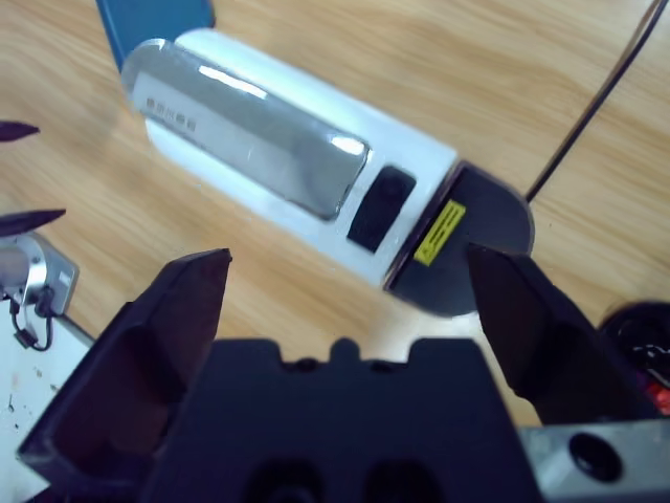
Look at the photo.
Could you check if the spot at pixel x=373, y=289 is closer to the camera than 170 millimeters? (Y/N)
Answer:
N.
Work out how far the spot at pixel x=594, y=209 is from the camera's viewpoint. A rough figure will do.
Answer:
333 millimeters.
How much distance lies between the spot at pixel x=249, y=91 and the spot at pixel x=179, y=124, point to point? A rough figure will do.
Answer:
49 millimeters.
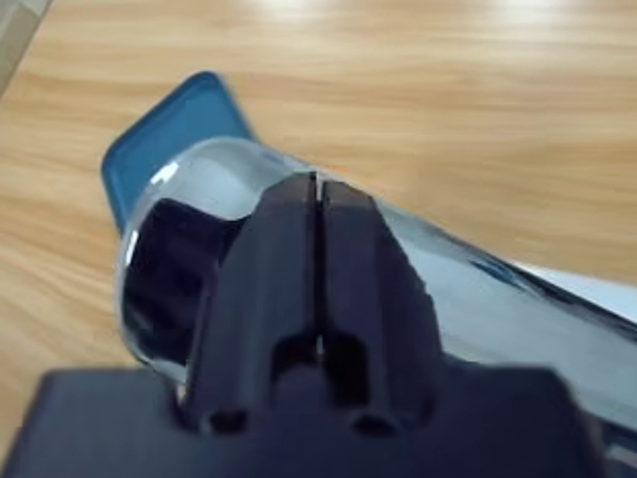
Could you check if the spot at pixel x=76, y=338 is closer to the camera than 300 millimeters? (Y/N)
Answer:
N.
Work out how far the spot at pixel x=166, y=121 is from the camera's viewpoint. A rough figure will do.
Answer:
641 millimeters.
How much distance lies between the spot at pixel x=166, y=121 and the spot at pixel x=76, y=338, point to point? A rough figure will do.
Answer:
240 millimeters.
